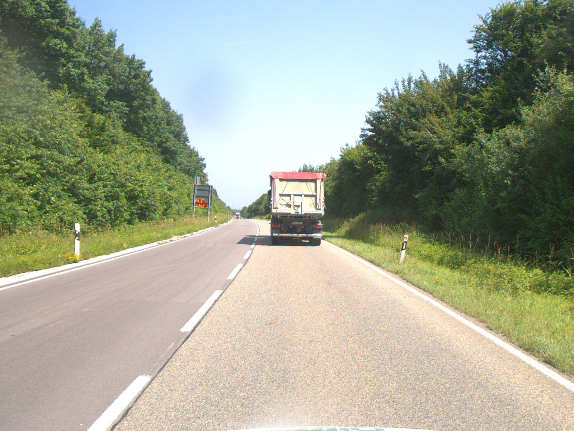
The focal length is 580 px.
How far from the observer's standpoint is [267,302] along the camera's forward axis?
33.0ft

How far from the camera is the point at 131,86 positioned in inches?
2543

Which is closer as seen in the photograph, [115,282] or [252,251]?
[115,282]

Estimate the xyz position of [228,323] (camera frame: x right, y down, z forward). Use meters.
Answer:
(-0.81, 1.43, 8.10)

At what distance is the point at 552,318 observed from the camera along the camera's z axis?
8.46m

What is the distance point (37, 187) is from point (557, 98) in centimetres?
2147

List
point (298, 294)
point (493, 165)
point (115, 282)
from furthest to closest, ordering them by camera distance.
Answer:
point (493, 165) > point (115, 282) > point (298, 294)

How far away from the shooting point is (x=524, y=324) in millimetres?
7592

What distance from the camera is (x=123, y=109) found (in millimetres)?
59392

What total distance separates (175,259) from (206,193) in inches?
2026

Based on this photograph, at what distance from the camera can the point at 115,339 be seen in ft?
22.9

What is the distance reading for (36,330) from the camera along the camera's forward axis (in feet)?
24.6

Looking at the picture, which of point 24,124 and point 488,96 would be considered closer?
point 24,124

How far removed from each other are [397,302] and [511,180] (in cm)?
1053

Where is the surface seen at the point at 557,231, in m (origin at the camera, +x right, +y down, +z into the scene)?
(7.90, 0.44, 16.65)

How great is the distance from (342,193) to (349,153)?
36.1 feet

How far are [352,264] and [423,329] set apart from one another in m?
10.0

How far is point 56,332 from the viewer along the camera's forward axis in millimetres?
7386

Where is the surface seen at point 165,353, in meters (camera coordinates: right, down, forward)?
(-1.32, 1.43, 6.32)

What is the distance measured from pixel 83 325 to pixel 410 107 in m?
26.6

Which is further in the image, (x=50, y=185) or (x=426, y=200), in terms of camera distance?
(x=426, y=200)

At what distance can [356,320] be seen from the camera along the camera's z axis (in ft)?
27.6

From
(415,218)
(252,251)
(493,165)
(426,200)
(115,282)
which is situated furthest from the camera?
(415,218)
